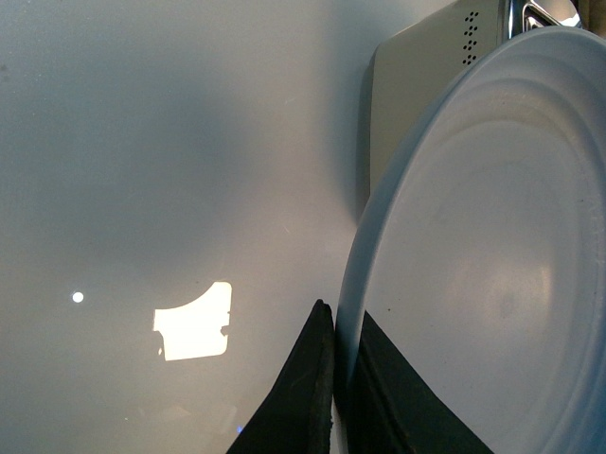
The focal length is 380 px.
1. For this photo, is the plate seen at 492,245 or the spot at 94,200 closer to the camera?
The plate seen at 492,245, by the look of it.
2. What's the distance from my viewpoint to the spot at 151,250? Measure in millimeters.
Roughly 319mm.
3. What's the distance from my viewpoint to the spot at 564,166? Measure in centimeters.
16.4cm from the camera.
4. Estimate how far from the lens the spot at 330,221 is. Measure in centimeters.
I'd say 42.1cm.
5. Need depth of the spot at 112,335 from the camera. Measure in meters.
Its depth is about 0.299m.
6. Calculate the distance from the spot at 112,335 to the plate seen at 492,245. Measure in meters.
About 0.284m apart.
